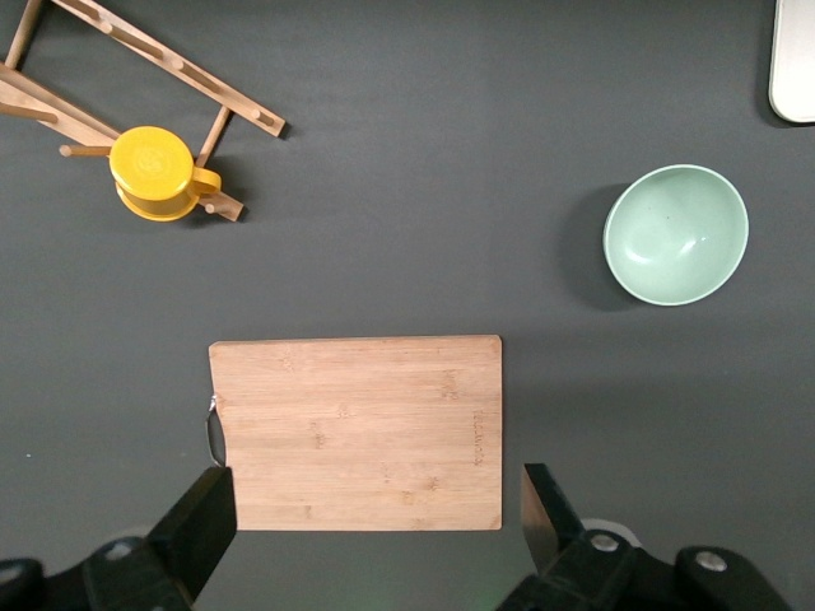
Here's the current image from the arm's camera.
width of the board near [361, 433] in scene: 32.4 centimeters
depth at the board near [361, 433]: 57.2 centimeters
